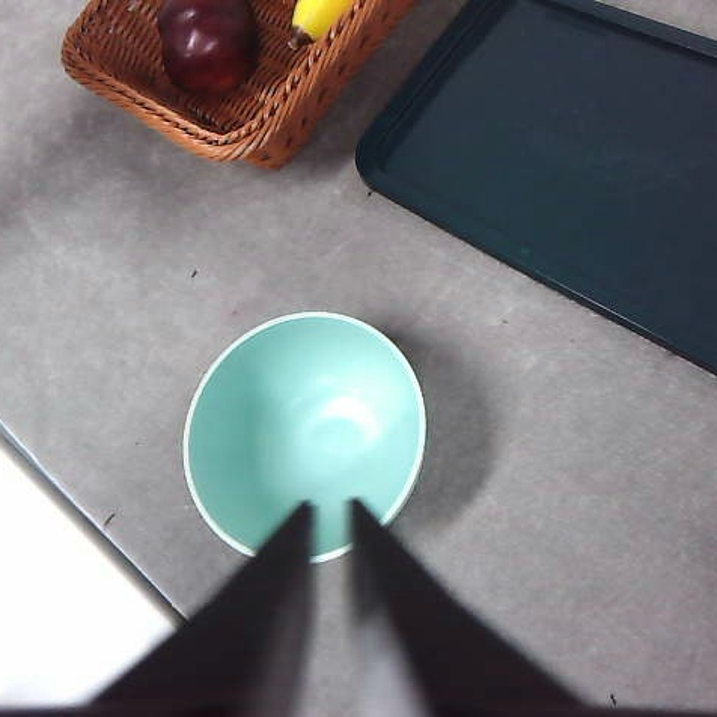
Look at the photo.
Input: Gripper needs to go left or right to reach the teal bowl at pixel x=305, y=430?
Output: left
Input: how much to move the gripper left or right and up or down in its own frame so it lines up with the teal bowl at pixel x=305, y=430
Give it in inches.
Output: left: 0.5, down: 3.8
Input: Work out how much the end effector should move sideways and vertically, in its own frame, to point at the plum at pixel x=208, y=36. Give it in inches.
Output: left: 2.9, up: 4.2
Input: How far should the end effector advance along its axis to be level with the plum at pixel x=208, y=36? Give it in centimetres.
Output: 36.3
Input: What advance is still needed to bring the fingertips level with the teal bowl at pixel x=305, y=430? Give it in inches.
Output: 8.8
